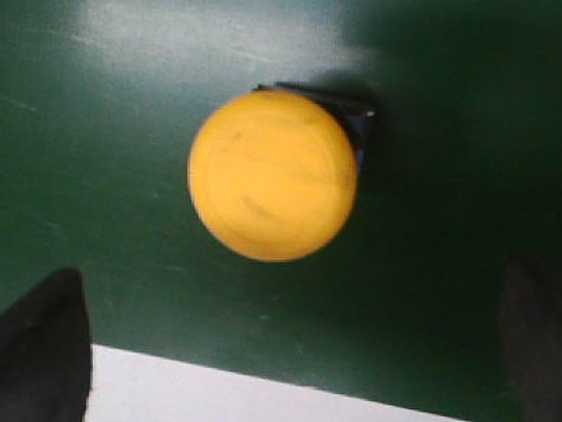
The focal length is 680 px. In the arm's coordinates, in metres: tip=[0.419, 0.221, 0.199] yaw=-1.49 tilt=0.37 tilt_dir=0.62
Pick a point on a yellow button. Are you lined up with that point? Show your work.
Yellow button: pixel (272, 171)
Going straight down, the gripper lands at: (367, 212)
Offset right in the picture ≈ -0.011 m
Offset up in the picture ≈ 0.022 m
Picture right, in the arm's axes = (cos(yaw), sin(yaw)) = (cos(-1.49), sin(-1.49)) = (0.081, -0.997)
Picture up, in the arm's axes = (-sin(yaw), cos(yaw)) = (0.997, 0.081)
Move = offset right * picture right + offset up * picture up = -0.011 * (0.081, -0.997) + 0.022 * (0.997, 0.081) = (0.021, 0.013) m
Target = tip + move = (0.419, 0.221) + (0.021, 0.013) = (0.440, 0.234) m
Distance to move = sqrt(0.021^2 + 0.013^2) = 0.025 m
Lined up (within 0.02 m)? 0.025 >= 0.02, so no
